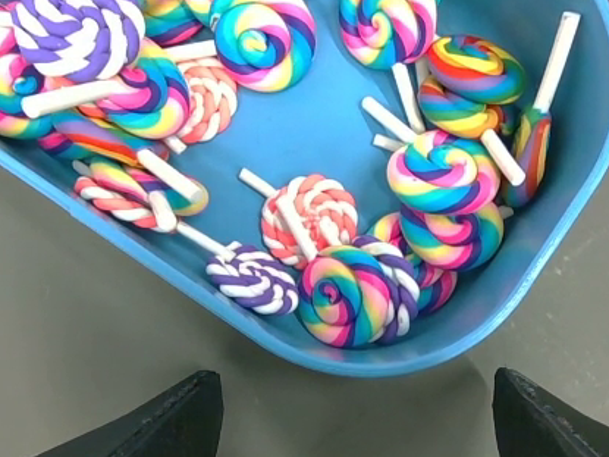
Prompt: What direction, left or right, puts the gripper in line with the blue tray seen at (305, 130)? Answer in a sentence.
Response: Horizontally, the blue tray seen at (305, 130) is offset from the gripper to the left.

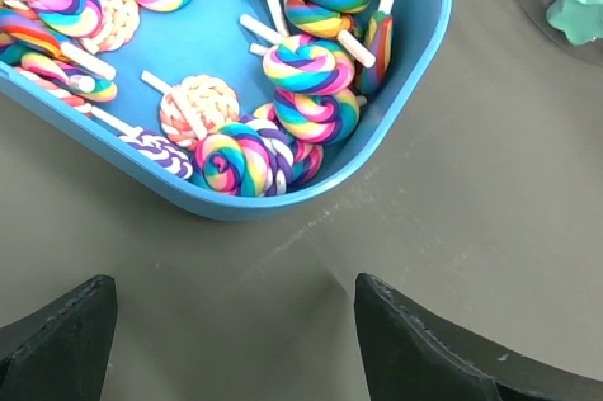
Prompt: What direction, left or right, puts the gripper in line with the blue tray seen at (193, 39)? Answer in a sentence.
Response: Horizontally, the blue tray seen at (193, 39) is offset from the gripper to the left.

